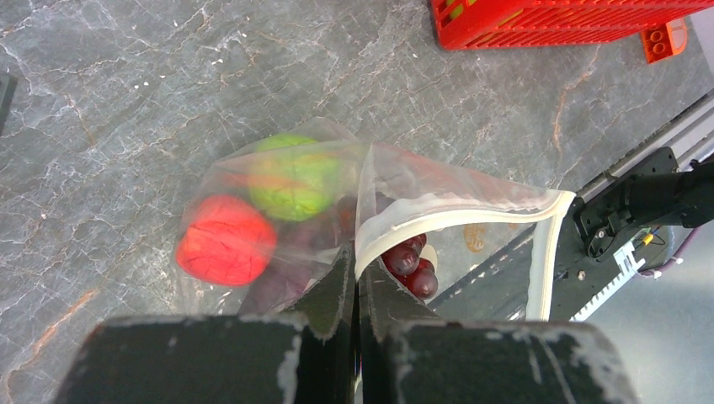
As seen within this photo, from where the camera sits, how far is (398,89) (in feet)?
1.18

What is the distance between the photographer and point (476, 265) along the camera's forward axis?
38.4 centimetres

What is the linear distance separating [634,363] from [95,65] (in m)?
0.66

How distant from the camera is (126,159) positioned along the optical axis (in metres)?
0.28

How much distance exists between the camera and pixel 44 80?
0.26 meters

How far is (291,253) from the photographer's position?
0.29m

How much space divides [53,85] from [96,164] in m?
0.06

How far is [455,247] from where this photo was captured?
0.38 metres

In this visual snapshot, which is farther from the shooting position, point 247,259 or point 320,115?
point 320,115

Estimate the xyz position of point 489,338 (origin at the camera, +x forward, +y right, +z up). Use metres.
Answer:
(0.032, 0.011, -0.012)

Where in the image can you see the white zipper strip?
(471,215)

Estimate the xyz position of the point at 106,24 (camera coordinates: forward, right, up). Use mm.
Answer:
(277, -197, 137)

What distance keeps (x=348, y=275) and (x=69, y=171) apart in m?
0.27

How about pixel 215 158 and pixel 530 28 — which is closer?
pixel 215 158

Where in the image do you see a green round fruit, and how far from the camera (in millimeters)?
(293, 177), 292 millimeters

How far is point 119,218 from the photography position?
275 millimetres

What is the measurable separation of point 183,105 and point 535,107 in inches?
14.62

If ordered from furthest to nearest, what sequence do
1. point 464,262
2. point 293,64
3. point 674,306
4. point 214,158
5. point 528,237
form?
1. point 674,306
2. point 528,237
3. point 464,262
4. point 293,64
5. point 214,158

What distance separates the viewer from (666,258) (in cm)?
49.0
